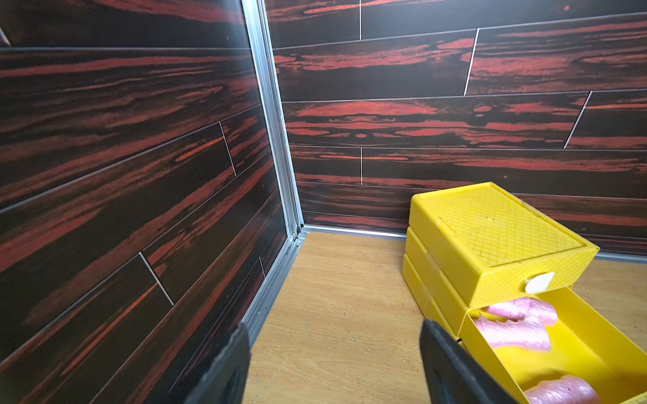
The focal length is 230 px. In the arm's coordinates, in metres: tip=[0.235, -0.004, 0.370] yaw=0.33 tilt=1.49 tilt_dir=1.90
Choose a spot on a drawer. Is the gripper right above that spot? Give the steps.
Drawer: pixel (490, 238)
Going straight down, the gripper lands: below the picture
Offset right in the picture ≈ 0.237 m
Offset up in the picture ≈ 0.215 m
Picture right, in the arm's axes = (cos(yaw), sin(yaw)) = (cos(0.33), sin(0.33)) = (0.946, 0.324)
Picture up, in the arm's axes = (-sin(yaw), cos(yaw)) = (-0.324, 0.946)
Move = offset right × picture right + offset up × picture up = 0.237 × (0.946, 0.324) + 0.215 × (-0.324, 0.946) = (0.155, 0.280) m
New position = tip + move = (0.235, -0.004) + (0.155, 0.280) = (0.390, 0.276) m
Length of the move = √(0.155² + 0.280²) = 0.320 m
Lined up (within 0.02 m)? 0.320 ≥ 0.02, so no
